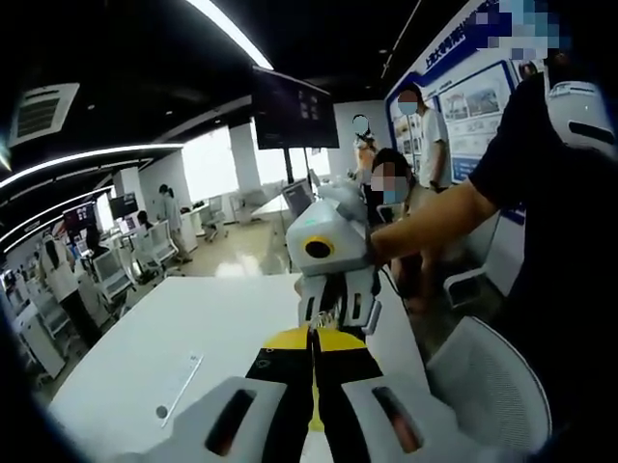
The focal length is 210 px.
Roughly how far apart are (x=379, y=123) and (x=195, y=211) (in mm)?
4622

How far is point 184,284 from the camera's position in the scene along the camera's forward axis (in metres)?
0.873

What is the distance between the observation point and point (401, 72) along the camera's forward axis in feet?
7.735

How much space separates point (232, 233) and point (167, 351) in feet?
13.788

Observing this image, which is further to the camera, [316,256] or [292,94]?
[292,94]

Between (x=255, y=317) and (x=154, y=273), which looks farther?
(x=154, y=273)

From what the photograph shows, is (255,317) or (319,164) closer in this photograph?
(255,317)

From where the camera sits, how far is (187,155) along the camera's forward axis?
181.84 inches

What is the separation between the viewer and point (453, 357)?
27.2cm

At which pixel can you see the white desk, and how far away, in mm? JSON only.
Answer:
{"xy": [182, 333], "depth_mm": 530}

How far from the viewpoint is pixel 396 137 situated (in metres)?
3.632

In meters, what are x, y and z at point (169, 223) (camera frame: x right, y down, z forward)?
(-2.410, -0.133, 2.809)

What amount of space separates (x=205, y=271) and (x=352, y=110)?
4442 millimetres

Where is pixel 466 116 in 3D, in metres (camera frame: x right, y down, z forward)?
(1.448, -1.085, 1.280)

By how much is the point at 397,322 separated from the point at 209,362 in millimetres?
534

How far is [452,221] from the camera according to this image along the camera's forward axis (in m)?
0.268

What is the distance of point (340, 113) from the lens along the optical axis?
4105mm

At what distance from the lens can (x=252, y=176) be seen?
4.738 m
